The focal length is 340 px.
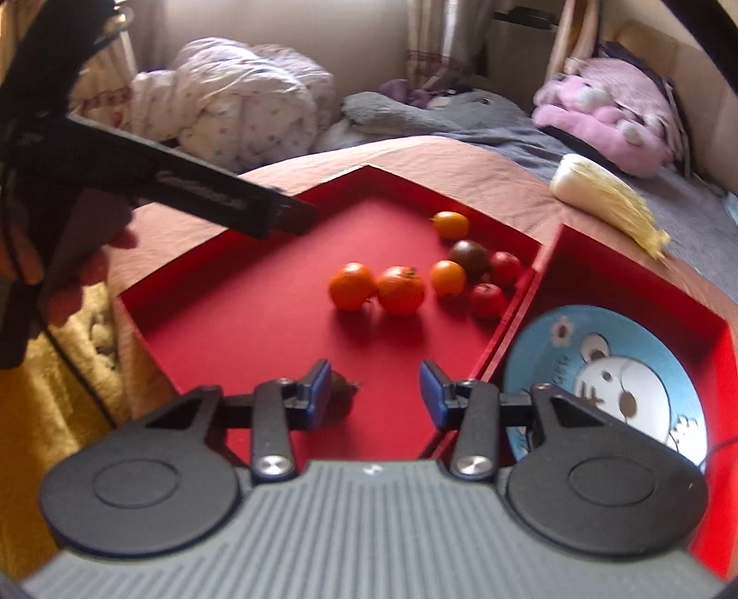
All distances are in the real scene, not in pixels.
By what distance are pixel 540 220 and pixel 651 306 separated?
20.1 cm

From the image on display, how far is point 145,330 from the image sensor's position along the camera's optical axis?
243 millimetres

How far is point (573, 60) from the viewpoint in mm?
906

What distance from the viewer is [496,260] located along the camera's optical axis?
314mm

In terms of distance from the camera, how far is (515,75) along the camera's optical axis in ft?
5.445

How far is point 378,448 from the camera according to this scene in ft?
0.661

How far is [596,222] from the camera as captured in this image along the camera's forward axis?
43.6 centimetres

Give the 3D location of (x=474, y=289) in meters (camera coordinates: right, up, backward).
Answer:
(0.087, -0.004, -0.289)

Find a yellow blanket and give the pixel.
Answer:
(78, 350)

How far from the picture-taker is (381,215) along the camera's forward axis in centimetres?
39.1

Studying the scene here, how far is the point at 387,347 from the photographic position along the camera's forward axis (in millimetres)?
260

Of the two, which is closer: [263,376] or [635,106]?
[263,376]

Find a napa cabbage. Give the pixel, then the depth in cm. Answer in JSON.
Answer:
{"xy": [608, 194], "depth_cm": 40.9}

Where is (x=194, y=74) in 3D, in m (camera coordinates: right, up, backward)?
(-0.460, 0.535, -0.665)

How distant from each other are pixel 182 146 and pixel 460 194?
74.5 cm

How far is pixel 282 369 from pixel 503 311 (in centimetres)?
18.8

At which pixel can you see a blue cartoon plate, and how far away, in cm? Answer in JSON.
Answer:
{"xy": [613, 369], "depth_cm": 24.5}

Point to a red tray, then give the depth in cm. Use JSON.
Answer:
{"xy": [258, 318], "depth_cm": 26.8}

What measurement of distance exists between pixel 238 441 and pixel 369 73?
1470mm

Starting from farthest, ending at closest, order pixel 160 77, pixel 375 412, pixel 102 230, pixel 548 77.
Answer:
pixel 548 77 → pixel 160 77 → pixel 375 412 → pixel 102 230

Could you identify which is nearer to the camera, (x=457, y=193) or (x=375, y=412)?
(x=375, y=412)
